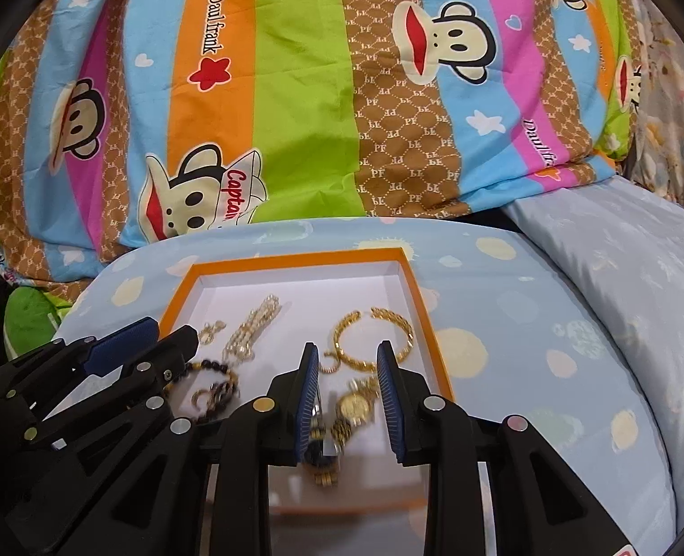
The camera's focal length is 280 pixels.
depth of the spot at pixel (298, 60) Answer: 0.324 m
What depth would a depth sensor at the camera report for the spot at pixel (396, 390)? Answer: 0.084 m
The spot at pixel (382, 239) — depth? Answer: 0.314 m
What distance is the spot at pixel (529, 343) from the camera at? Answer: 0.185 m
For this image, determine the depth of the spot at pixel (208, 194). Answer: 0.354 m
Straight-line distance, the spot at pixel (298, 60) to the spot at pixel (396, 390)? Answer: 0.447 m
